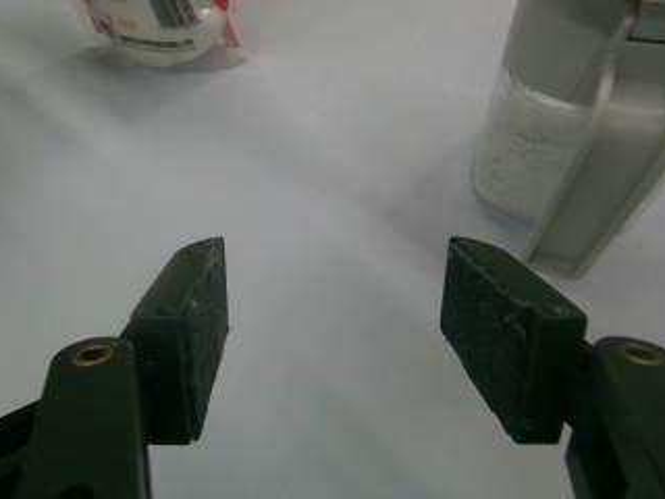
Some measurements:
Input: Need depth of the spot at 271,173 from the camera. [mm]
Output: about 236 mm
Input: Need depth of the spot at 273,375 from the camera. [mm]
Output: about 178 mm
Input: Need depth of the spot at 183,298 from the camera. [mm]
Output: about 73 mm
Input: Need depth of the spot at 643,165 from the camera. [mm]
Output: about 129 mm
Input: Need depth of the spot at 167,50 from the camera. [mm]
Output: about 265 mm
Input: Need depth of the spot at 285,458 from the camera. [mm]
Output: about 161 mm
